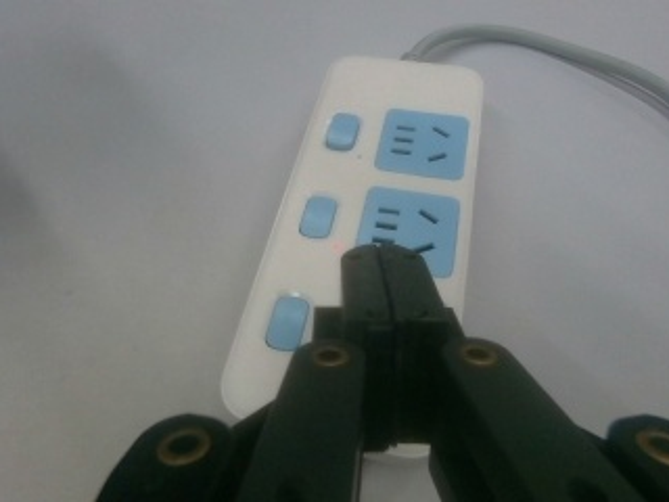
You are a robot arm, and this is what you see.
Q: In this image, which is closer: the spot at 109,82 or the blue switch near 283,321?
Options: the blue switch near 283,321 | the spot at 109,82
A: the blue switch near 283,321
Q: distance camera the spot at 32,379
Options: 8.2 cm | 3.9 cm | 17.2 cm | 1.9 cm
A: 17.2 cm
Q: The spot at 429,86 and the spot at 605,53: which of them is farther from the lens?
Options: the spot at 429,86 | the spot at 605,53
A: the spot at 605,53
